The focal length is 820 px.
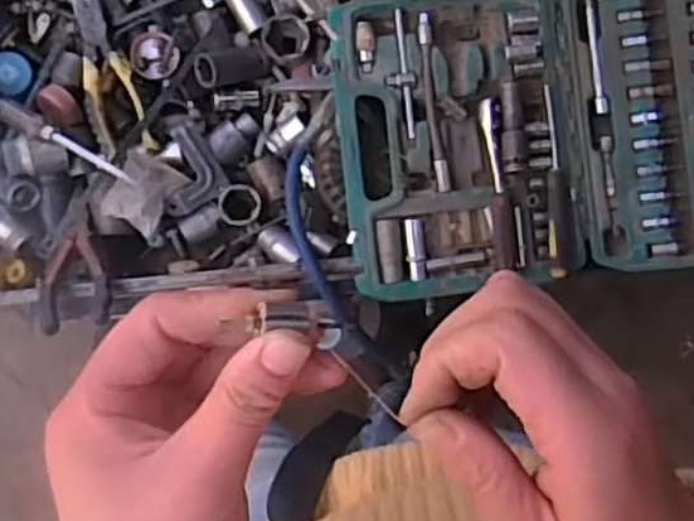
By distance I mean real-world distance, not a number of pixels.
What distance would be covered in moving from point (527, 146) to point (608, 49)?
0.107 m

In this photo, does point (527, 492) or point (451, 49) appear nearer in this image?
point (527, 492)

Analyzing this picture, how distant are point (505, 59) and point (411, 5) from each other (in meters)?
0.092

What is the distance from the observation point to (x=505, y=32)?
66.5 centimetres

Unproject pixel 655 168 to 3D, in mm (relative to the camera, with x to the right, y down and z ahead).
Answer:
(253, -75, 640)

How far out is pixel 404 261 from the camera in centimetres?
66.6

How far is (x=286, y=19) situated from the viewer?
0.710 meters

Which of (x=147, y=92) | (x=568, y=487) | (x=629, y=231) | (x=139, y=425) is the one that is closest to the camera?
(x=568, y=487)

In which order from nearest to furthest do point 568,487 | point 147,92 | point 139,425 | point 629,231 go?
point 568,487 < point 139,425 < point 629,231 < point 147,92

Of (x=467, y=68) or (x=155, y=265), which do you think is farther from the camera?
(x=155, y=265)

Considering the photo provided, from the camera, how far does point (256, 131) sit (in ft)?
2.405

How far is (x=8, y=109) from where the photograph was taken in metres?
0.698

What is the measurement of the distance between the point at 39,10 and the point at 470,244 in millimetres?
426

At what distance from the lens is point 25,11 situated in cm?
72.7

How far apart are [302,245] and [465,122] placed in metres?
0.168

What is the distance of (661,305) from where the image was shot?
1.396m

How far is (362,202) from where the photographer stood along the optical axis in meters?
0.663

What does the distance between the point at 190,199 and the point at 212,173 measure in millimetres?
29

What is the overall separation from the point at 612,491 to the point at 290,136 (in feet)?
1.762

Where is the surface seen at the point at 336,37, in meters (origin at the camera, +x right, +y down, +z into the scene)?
(-0.008, -0.185, 0.670)

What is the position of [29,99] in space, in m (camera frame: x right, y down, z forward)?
(-0.268, -0.139, 0.724)

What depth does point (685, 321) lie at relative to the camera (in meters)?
1.397

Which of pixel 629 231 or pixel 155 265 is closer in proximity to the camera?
pixel 629 231
